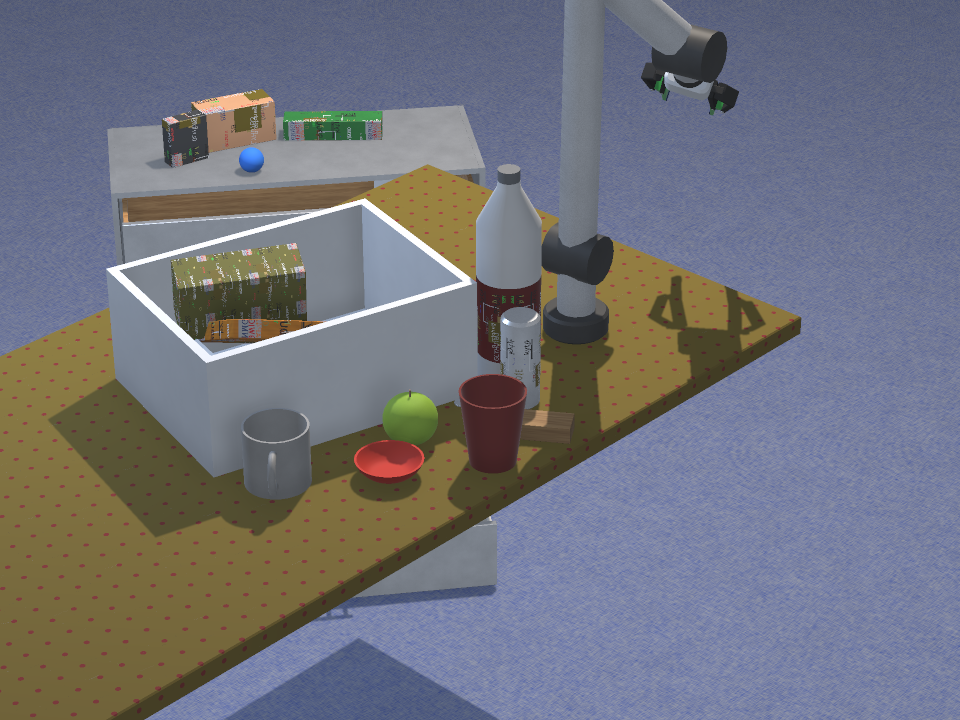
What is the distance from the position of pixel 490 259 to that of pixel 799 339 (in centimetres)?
203.7

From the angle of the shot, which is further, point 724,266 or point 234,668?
point 724,266

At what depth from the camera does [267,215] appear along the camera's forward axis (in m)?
4.178

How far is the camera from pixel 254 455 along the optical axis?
3.163 meters

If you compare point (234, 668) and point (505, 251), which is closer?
point (505, 251)

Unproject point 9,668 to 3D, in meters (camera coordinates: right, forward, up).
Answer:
(-0.540, 2.880, -0.354)

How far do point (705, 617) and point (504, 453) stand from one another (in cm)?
127.6

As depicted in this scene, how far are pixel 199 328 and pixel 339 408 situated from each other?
0.220 metres

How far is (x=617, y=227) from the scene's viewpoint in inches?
224.94

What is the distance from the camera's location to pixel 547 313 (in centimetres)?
353.8

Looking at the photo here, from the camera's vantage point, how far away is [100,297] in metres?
5.432

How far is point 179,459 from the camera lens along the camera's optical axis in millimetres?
3270

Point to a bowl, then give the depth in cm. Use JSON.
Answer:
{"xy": [389, 461], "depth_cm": 325.5}

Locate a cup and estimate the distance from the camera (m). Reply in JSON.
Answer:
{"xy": [492, 420], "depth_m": 3.185}

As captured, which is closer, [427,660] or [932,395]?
[427,660]

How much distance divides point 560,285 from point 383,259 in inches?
9.88

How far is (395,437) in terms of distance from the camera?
10.735 ft

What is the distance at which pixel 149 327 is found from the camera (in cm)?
328.7

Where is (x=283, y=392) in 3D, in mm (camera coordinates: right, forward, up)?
(-253, 3234, -42)
